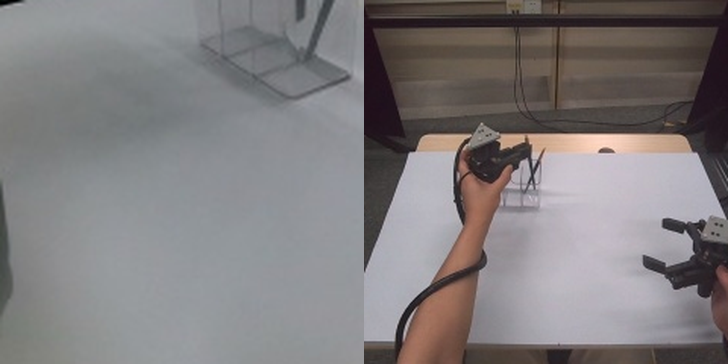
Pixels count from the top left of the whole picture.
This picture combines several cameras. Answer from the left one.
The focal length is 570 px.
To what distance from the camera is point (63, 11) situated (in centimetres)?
56.0

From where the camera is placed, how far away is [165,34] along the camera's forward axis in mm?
485

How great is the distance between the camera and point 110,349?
23.4cm

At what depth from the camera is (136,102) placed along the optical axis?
0.395m

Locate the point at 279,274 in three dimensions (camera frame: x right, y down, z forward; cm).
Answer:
(4.4, 4.1, 25.3)

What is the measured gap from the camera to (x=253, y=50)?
388 millimetres

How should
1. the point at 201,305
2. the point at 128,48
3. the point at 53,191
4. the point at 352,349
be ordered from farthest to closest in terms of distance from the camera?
the point at 128,48 → the point at 53,191 → the point at 201,305 → the point at 352,349

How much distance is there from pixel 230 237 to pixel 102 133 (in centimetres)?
13.0

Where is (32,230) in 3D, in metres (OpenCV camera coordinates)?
(-0.076, 0.024, 0.300)

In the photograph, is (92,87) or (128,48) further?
(128,48)

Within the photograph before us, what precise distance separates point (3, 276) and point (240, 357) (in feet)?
0.500

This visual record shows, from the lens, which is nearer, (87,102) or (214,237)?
(214,237)

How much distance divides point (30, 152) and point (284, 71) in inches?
6.70

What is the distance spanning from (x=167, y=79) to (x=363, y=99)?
0.469ft

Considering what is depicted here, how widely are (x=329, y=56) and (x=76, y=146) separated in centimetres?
17.5

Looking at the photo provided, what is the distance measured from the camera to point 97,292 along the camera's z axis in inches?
10.23

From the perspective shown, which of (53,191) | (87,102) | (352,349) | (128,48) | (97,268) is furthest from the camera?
(128,48)

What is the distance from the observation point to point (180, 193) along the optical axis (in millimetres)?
309

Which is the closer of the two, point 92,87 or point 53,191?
point 53,191

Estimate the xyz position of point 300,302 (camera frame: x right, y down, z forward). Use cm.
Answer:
(5.1, 5.1, 23.9)

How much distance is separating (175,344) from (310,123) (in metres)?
0.176

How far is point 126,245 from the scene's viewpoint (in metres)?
0.282

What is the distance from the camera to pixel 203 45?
0.451 metres
